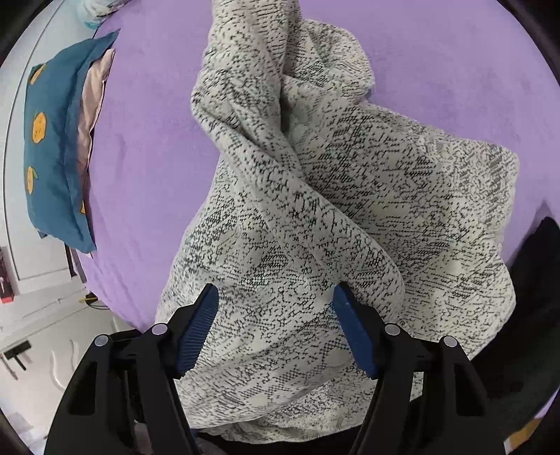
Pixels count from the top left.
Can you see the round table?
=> no
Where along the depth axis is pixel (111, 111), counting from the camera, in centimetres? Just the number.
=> 29.5
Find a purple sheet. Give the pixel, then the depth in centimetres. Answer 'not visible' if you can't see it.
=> (151, 147), 25.3 centimeters
